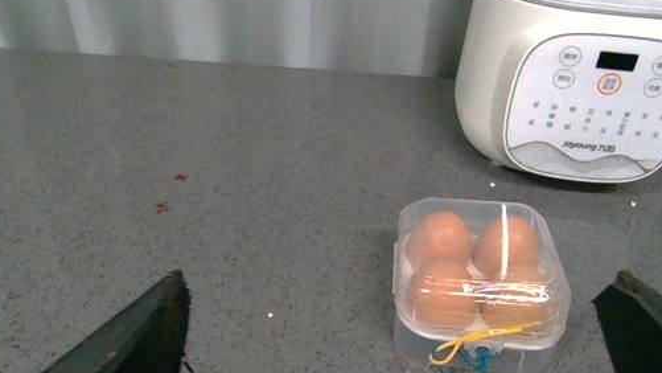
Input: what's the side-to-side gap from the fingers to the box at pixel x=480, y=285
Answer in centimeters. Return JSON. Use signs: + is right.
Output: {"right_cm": 6.5}
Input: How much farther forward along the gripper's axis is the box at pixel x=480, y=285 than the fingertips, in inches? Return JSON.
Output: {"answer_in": 5.7}
